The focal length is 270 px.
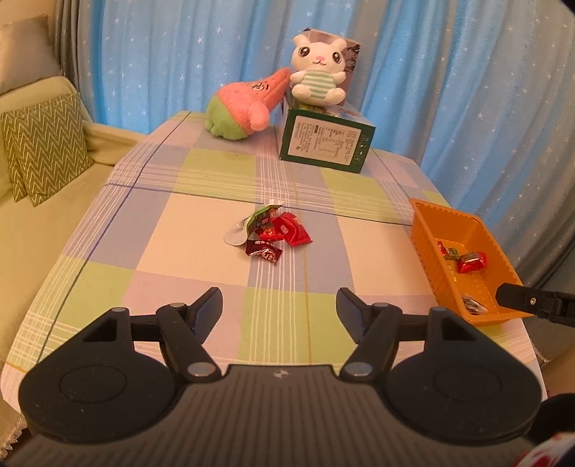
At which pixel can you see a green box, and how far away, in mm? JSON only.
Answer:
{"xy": [325, 143], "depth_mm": 585}

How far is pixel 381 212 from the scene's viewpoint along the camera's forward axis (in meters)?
0.530

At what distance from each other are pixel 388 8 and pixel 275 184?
0.690 meters

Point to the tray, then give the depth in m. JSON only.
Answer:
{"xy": [431, 251], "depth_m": 0.389}

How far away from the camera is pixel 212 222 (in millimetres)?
407

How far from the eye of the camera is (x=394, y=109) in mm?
841

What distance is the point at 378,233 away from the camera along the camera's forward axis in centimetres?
47.5

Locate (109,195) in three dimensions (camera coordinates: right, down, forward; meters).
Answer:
(-0.298, -0.056, 0.399)

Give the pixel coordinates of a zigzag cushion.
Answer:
(43, 143)

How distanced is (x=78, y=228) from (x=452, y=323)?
0.452 m

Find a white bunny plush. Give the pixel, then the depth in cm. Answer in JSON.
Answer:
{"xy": [318, 70], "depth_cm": 51.7}

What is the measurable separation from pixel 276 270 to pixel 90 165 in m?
1.143

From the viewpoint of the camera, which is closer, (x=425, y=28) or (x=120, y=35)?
(x=425, y=28)

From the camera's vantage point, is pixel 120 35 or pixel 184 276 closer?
pixel 184 276

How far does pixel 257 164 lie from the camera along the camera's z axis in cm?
56.8

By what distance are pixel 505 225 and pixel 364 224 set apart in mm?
975

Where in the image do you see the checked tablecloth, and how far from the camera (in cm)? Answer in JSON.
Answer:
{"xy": [180, 244], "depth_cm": 36.1}

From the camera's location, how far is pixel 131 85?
0.977m

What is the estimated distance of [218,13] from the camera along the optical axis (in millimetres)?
692

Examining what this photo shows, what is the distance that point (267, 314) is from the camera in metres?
0.308

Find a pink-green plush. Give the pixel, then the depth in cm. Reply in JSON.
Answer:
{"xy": [244, 106], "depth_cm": 57.9}

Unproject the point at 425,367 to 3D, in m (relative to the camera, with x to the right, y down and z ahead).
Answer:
(0.037, 0.036, 0.055)

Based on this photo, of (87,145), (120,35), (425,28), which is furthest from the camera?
(87,145)
